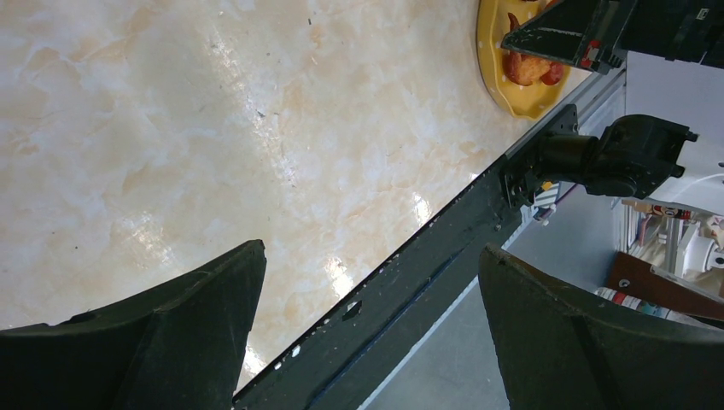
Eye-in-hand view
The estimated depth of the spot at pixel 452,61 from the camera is 36.7 centimeters.
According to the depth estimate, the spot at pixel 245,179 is 25.6 centimeters from the camera.
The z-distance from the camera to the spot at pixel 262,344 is 29.3 centimeters.
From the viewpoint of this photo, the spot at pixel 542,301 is 9.3 centimeters away.
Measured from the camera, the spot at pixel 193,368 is 9.1 centimeters away.
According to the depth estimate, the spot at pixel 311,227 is 30.0 centimeters from the camera.
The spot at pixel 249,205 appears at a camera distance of 26.2 centimeters.
